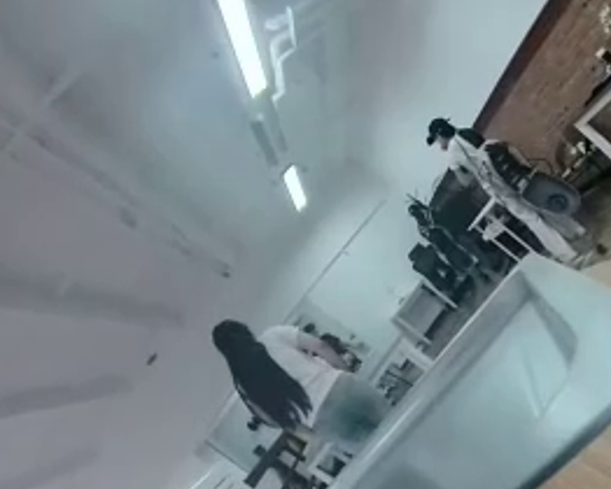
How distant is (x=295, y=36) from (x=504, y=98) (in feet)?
6.243

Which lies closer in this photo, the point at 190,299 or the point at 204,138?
the point at 204,138

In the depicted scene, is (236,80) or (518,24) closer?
(518,24)

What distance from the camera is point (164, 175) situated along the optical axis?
3773mm

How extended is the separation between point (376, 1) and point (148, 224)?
3.064m

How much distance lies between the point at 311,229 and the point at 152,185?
9.159 feet

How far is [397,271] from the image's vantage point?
546.4 centimetres

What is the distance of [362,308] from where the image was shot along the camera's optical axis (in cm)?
553.5

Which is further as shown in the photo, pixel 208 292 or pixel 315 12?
pixel 208 292

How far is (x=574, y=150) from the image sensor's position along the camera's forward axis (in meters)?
2.501

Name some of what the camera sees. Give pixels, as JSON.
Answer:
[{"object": "tray", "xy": [528, 378]}]

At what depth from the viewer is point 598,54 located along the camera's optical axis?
1.819 metres

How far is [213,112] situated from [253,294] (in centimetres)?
314.7

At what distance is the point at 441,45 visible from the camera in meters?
3.031

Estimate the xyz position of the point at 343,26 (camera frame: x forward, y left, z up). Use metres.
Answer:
(3.601, -0.273, 2.287)

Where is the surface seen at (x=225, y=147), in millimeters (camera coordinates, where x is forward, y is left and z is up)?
(4181, 913, 1079)

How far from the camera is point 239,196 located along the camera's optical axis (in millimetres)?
5069

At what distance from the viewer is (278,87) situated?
3.117 metres
